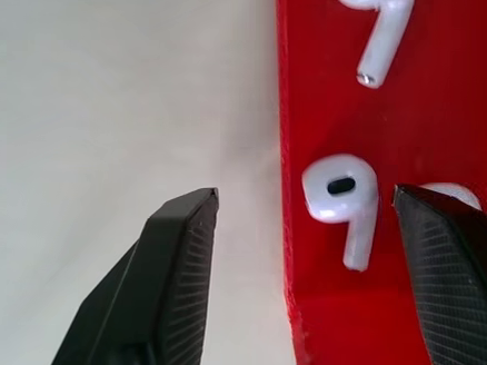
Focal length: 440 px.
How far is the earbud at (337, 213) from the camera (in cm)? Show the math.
Real span ≈ 1.9 cm
Endpoints: (310, 213), (377, 213)
Apparent span = 377 - 310 = 67 px
Depth = focal length * real span / apparent span = 440 * 1.9 / 67 = 12.5 cm
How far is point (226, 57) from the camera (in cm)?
12.5
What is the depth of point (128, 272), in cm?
6.6
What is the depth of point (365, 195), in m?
0.117
